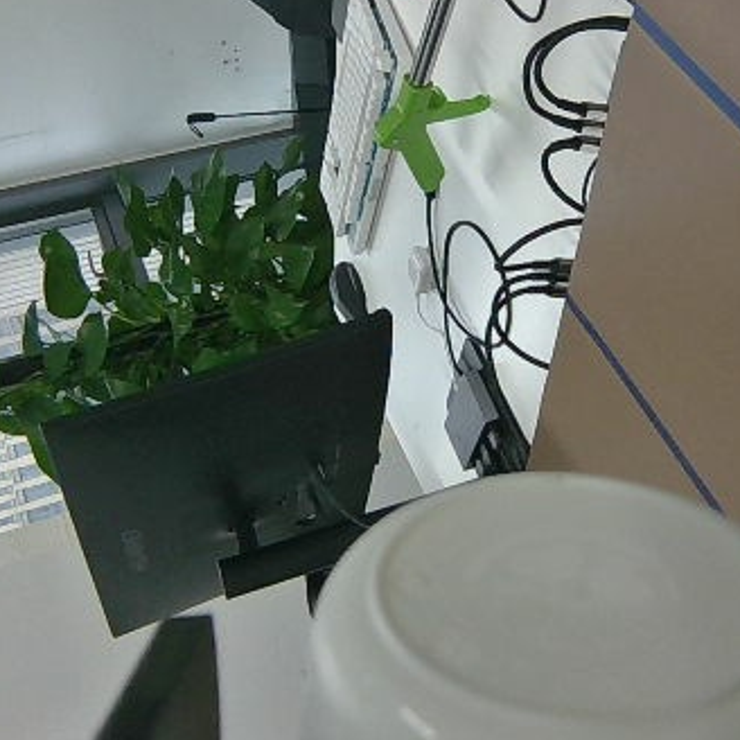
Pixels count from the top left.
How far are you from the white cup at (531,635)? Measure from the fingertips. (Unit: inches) Approximately 0.5 in.
